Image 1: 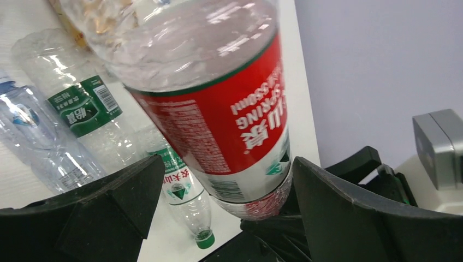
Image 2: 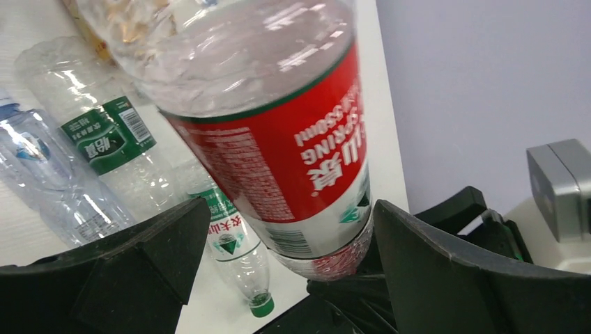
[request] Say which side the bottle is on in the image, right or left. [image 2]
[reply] left
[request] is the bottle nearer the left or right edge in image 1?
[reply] left
